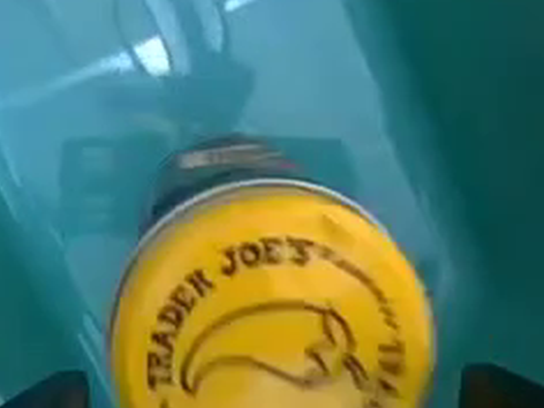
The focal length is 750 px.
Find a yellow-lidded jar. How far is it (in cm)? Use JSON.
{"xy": [268, 363], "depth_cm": 10.7}
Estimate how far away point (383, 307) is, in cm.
10.7
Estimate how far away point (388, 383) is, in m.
0.109
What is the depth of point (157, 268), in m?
0.106
